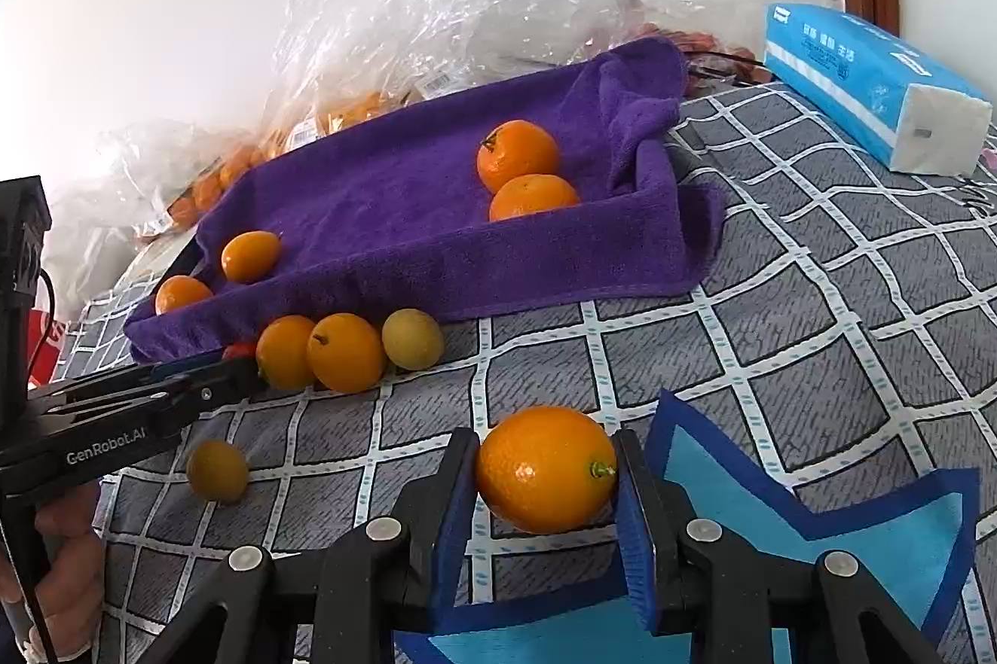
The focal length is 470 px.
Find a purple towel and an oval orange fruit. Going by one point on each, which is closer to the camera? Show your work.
Purple towel: pixel (377, 214), depth: about 26.9 cm
Oval orange fruit: pixel (545, 465), depth: about 9.8 cm
Depths: 9.8 < 26.9
Answer: oval orange fruit
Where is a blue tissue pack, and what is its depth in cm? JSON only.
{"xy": [893, 98], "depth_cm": 16.0}
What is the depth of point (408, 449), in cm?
14.8
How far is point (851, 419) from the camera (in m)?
0.111
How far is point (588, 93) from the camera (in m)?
0.280
